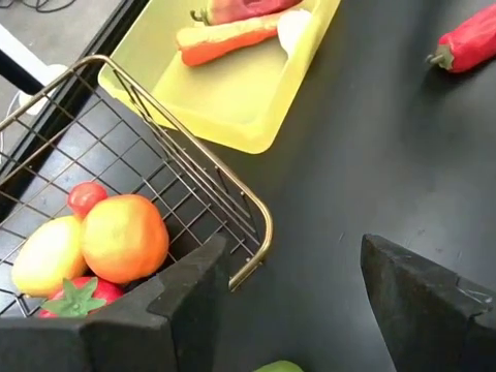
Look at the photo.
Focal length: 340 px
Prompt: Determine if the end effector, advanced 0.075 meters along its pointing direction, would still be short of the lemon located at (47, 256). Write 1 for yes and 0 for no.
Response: 1

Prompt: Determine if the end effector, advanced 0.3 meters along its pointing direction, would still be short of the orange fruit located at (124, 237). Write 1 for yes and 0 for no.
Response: 0

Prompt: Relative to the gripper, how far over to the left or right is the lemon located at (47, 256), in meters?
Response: 0.199 meters left.

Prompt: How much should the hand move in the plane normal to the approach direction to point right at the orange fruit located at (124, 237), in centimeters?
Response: 12.4 centimeters left, 7.1 centimeters down.

